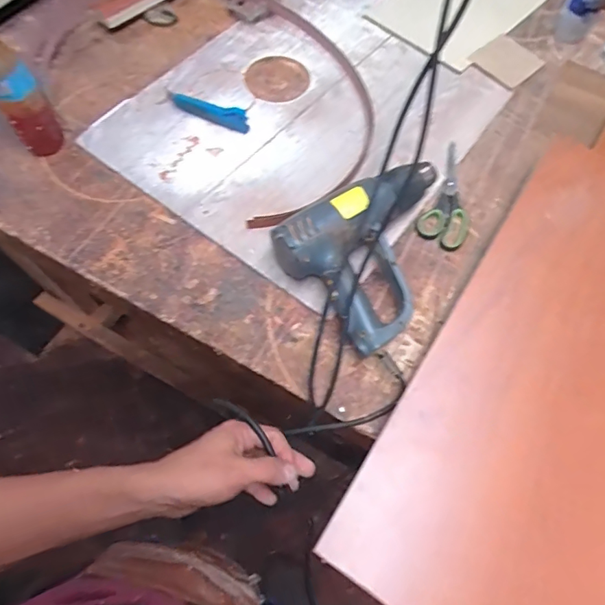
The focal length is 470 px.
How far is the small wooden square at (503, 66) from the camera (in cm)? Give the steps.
Edges: (482, 47), (529, 78)
Real size ≈ 10.0 cm
Apparent size = √((529 - 482)² + (78 - 47)²) = 56 px
Depth = focal length · real size / apparent size = 470 · 10.0 / 56 = 83.9 cm
